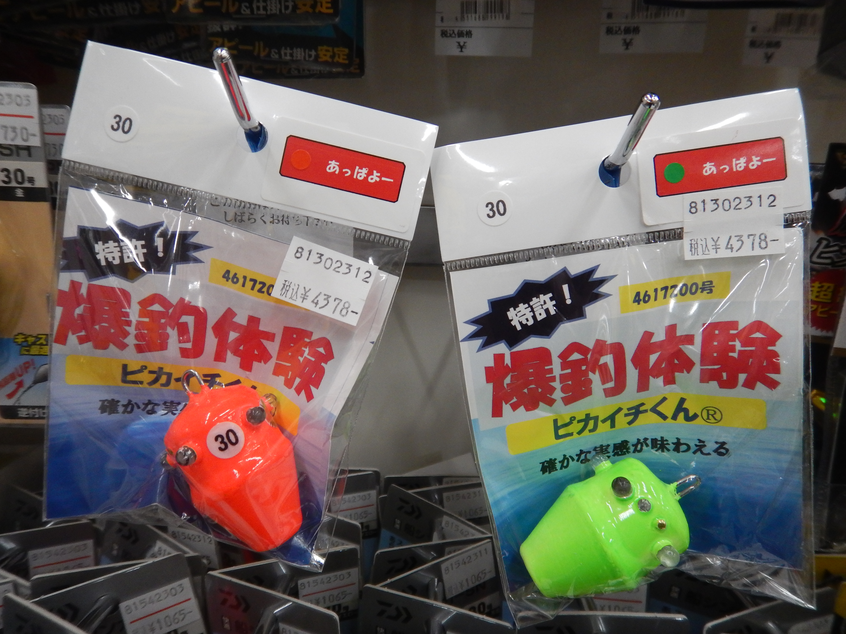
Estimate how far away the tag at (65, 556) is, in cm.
24.1
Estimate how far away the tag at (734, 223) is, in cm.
14.3
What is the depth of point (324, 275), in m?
0.15
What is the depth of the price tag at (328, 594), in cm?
22.5
